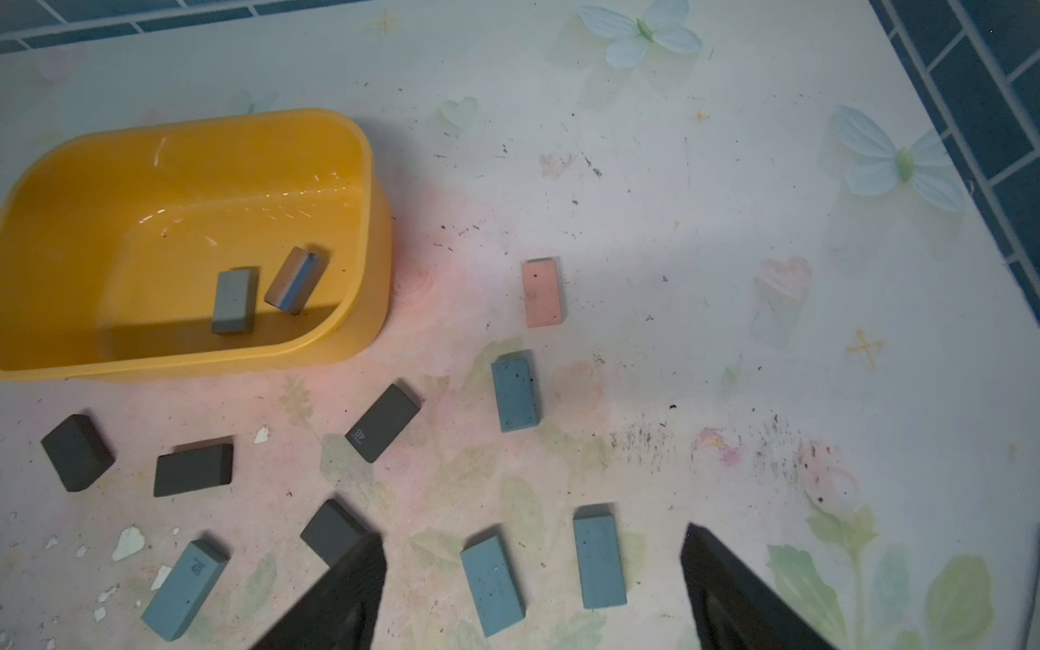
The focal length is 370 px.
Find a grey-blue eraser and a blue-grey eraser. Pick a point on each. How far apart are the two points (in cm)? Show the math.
Grey-blue eraser: pixel (179, 599), depth ~ 22.1 cm
Blue-grey eraser: pixel (601, 574), depth ~ 21.4 cm
Gap across the image ~ 25.6 cm
Depth gap = 22.1 - 21.4 = 0.7 cm
Straight-line distance = sqrt(gap across the image**2 + depth gap**2) = sqrt(25.6**2 + 0.7**2) = 25.6 cm
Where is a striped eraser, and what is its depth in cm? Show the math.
Position in the image: (298, 276)
Edge pixels: (279, 308), (312, 252)
Apparent size = sqrt((312 - 279)**2 + (308 - 252)**2) = 65 px
True size ~ 4.5 cm
Distance = focal length * true size / apparent size = 370 * 4.5 / 65 = 25.6 cm
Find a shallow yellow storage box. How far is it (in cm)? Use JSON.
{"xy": [138, 210], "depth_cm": 29.7}
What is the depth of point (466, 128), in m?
0.325
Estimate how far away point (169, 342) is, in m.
0.276
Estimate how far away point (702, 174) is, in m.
0.300
